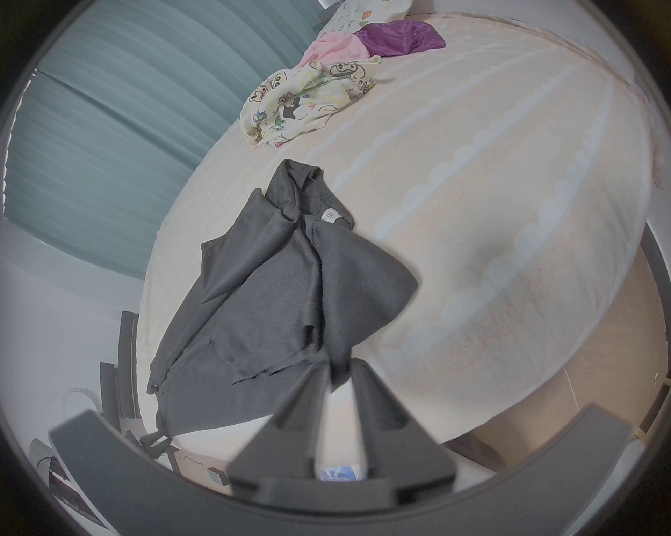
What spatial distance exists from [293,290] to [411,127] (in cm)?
19.9

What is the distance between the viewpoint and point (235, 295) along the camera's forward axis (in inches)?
7.85

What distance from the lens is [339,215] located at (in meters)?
0.143

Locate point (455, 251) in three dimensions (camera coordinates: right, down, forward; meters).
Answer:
(0.073, -0.010, 0.098)

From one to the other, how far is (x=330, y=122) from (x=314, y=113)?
29mm

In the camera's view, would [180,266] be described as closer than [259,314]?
No

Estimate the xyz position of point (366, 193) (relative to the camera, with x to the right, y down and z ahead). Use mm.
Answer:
(26, -64, 147)

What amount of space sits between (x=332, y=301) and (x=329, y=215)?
7.1 centimetres

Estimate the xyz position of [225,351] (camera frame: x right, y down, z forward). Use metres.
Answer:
(-0.137, 0.103, 0.191)

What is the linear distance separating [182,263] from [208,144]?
136.2 cm

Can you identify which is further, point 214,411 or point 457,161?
point 214,411

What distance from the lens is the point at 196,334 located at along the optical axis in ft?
0.760

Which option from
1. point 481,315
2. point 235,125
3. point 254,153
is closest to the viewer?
point 481,315

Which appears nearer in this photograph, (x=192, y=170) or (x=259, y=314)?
(x=259, y=314)

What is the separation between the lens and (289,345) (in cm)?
15.0

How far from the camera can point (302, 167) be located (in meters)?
0.190

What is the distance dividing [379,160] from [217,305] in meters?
0.245

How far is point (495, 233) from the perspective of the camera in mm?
87

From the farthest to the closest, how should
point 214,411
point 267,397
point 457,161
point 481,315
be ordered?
1. point 214,411
2. point 267,397
3. point 457,161
4. point 481,315

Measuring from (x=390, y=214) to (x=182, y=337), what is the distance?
1.268ft

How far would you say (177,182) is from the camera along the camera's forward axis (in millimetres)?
1149

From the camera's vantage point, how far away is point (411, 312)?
4.01 inches

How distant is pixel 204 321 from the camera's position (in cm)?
21.2
